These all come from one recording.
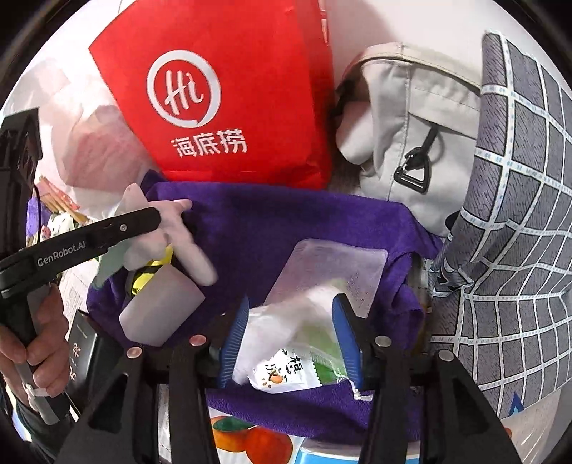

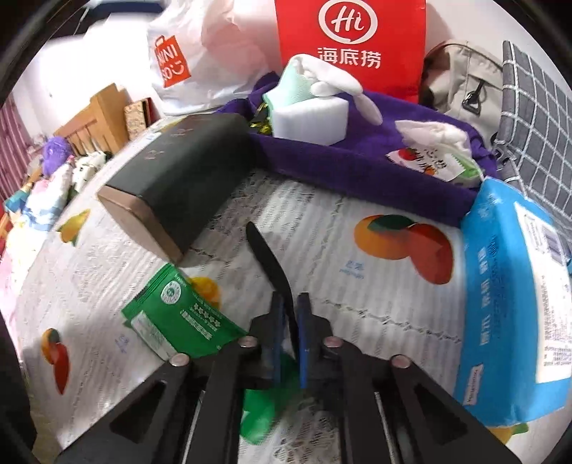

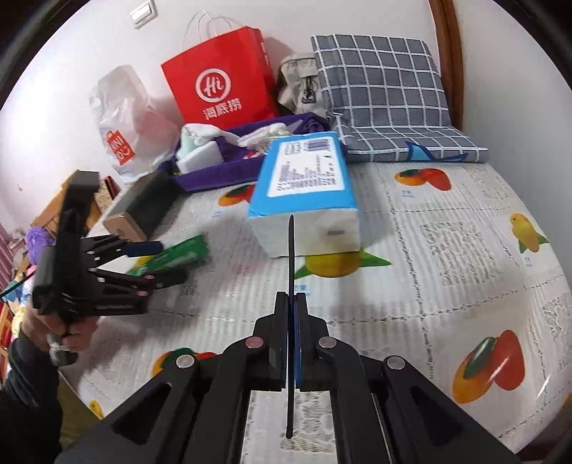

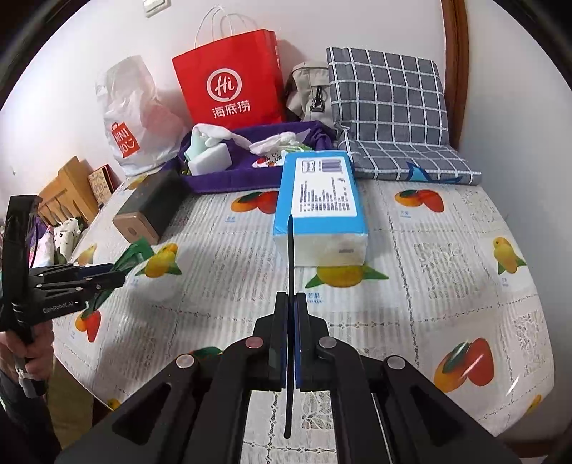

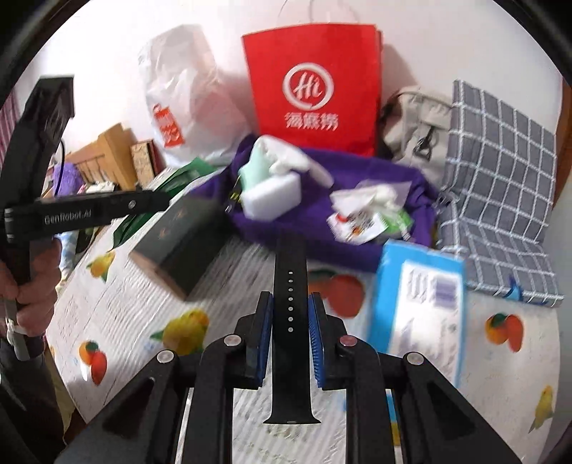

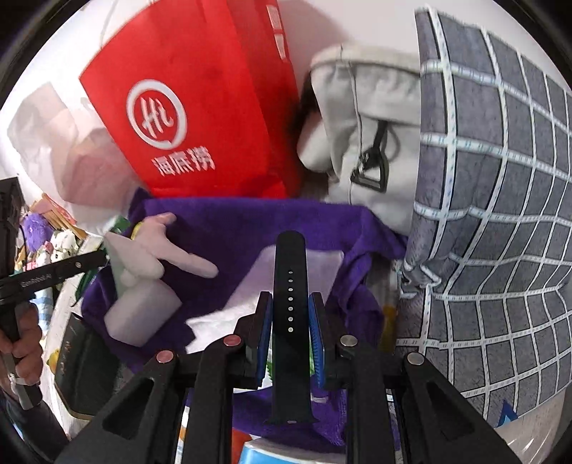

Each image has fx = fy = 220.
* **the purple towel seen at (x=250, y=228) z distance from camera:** 0.240 m
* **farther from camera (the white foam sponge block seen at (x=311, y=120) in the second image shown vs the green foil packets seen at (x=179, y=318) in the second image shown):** The white foam sponge block
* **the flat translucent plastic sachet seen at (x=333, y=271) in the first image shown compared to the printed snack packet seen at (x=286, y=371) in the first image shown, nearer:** The printed snack packet
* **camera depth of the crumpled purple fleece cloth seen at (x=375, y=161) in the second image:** 0.147 m
